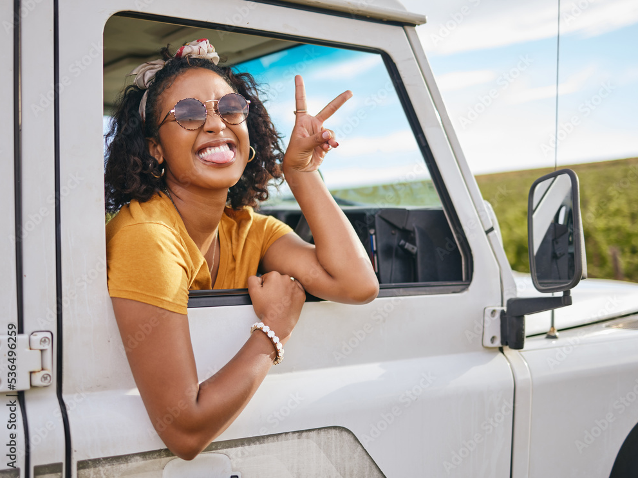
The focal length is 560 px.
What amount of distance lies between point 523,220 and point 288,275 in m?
15.8

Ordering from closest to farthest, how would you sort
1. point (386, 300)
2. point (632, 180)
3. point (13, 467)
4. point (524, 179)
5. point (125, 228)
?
point (13, 467) → point (125, 228) → point (386, 300) → point (632, 180) → point (524, 179)

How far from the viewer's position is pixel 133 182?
4.91ft

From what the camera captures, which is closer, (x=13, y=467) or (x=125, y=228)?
(x=13, y=467)

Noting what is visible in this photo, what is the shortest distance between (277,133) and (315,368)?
3.06 feet

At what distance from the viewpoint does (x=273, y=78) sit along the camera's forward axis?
86.2 inches

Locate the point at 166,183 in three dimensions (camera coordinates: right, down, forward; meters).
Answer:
(-0.44, -0.16, 1.60)

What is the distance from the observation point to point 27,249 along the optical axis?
3.88 feet

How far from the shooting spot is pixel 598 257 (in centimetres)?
1500

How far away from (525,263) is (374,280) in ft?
50.8

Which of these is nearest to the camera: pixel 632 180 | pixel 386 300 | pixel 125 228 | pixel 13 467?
pixel 13 467

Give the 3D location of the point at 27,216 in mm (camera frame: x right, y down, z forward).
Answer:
(-619, -48, 1186)

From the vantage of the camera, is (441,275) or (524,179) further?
(524,179)

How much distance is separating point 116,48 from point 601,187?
21278 millimetres

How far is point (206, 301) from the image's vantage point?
137cm

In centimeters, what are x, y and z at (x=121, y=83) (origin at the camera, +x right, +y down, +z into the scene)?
(-84, -66, 238)

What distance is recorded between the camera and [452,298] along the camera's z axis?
5.42 ft

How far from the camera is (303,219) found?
2393mm

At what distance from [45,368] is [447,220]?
3.88 ft

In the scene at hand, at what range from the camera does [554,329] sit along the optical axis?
190cm

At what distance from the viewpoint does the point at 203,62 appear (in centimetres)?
165

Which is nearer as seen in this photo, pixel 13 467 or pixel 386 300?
pixel 13 467
